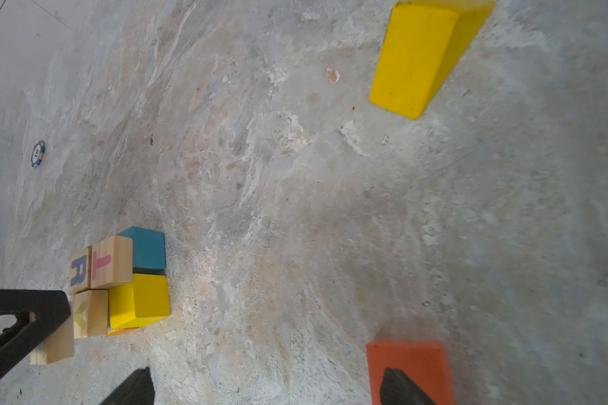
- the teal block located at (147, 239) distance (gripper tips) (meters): 0.155
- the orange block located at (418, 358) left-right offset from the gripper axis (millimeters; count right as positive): +62
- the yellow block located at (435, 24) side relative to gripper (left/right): right
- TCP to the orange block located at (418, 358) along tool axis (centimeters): 1.3
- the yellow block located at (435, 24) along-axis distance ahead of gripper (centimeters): 7.6
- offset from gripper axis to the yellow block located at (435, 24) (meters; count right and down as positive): +0.073, -0.107
